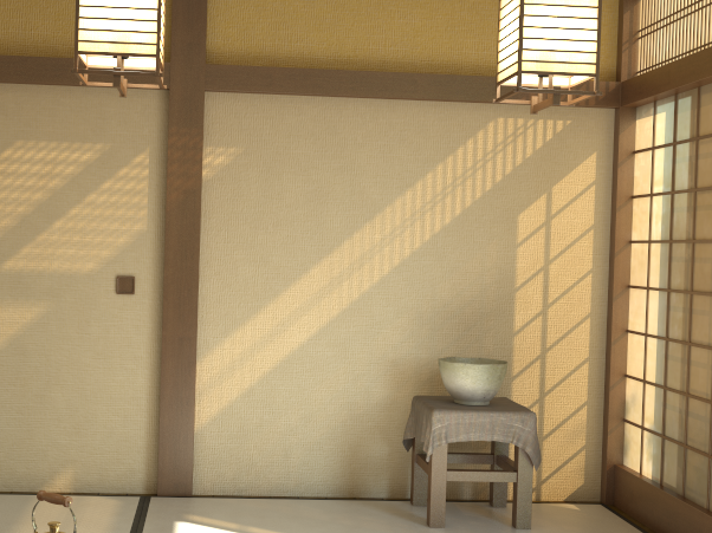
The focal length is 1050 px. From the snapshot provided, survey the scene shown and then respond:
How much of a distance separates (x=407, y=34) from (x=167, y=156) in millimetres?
1497

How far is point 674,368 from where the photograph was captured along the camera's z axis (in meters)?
5.40

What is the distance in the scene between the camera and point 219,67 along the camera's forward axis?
5.66 meters

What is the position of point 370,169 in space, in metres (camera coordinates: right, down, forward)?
(0.08, -0.54, 5.86)

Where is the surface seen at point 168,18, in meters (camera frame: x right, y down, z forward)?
(-1.03, -1.36, 5.69)

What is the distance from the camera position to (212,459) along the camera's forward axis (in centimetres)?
577

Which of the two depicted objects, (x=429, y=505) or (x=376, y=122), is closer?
(x=429, y=505)

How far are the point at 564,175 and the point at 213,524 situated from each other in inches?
108

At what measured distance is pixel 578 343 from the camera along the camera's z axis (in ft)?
19.8

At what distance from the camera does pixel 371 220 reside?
19.2 ft

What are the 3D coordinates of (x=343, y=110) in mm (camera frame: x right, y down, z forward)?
(-71, -867, 5831)

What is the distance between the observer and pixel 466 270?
595 centimetres

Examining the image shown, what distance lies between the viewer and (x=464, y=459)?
18.9ft

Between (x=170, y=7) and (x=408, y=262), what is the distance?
1.93 m

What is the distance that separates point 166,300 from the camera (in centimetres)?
565

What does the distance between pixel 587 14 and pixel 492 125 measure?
3110mm

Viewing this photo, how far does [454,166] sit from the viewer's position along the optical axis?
5.92 m

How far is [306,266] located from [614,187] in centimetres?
179

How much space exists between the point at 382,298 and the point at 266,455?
42.8 inches

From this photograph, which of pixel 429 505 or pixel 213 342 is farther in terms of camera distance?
pixel 213 342

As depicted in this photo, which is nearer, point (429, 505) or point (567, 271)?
point (429, 505)
